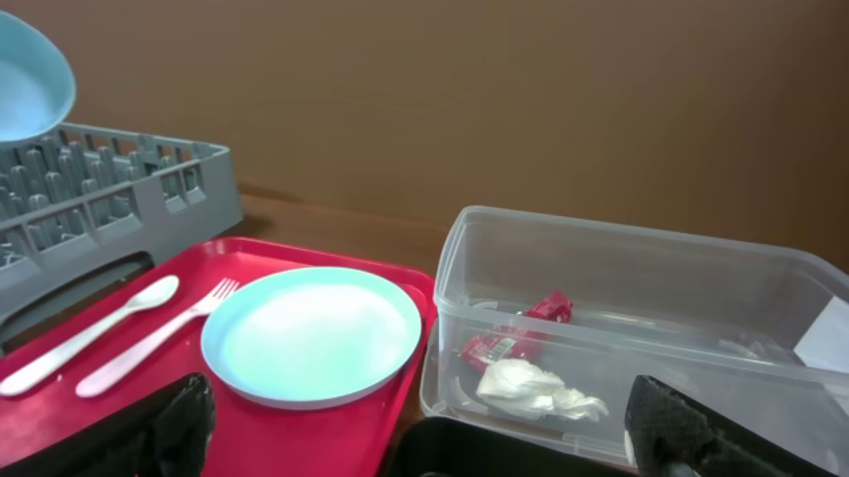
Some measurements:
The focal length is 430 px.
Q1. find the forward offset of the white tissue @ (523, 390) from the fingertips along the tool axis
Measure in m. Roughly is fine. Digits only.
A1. 0.15

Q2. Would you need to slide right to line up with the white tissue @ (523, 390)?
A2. Yep

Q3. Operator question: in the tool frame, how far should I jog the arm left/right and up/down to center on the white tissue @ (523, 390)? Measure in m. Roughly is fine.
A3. 0.07 to the right, 0.15 down

